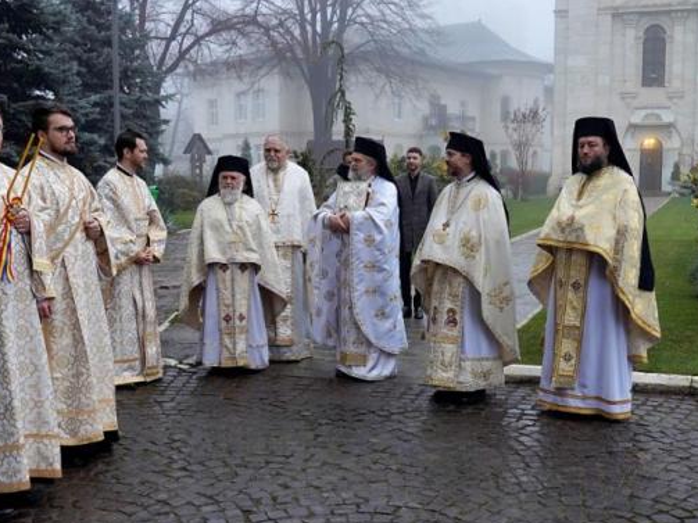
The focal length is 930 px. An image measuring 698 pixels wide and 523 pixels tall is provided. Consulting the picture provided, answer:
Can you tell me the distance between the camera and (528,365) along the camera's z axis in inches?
325

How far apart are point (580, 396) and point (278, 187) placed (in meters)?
4.00

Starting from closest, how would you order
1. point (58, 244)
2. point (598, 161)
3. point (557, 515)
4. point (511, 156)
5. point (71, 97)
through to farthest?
point (557, 515) < point (58, 244) < point (598, 161) < point (71, 97) < point (511, 156)

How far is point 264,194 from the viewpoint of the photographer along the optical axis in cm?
938

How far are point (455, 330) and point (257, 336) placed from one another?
2.19 meters

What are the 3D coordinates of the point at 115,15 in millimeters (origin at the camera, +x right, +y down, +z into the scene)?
(-5078, -5361, 20955)

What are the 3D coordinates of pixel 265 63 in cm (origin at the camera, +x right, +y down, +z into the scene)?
(-374, -899, 4300)

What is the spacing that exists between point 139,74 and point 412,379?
18.9m

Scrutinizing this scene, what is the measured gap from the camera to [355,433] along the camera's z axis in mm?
6418

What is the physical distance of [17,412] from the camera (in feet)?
16.0

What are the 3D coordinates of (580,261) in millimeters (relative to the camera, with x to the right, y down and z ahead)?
(1689, 0, 6705)

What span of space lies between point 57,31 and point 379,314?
13265 millimetres

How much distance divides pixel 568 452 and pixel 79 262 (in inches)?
130

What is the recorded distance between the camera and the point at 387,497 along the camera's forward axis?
512cm

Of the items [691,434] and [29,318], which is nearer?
[29,318]

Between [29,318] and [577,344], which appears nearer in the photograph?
[29,318]

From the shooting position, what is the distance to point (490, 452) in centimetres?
592

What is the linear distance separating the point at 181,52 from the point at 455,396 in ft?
92.9

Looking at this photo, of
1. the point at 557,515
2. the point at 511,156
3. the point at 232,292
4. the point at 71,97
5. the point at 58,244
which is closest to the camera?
the point at 557,515

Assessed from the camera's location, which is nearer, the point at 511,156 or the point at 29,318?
the point at 29,318

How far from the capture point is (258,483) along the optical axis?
212 inches

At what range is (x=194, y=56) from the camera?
38642 mm

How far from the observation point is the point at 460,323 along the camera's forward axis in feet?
23.7
